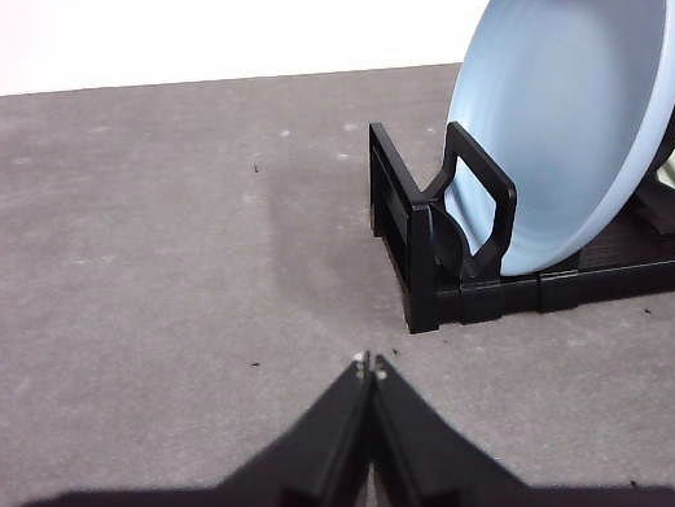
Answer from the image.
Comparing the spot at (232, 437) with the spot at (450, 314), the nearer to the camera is the spot at (232, 437).
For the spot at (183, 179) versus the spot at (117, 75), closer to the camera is the spot at (183, 179).
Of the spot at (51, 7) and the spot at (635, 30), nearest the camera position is the spot at (635, 30).
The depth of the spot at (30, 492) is 248 mm.
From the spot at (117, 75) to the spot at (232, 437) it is 577 mm.
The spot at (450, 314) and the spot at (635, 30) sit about 167 mm from each other.
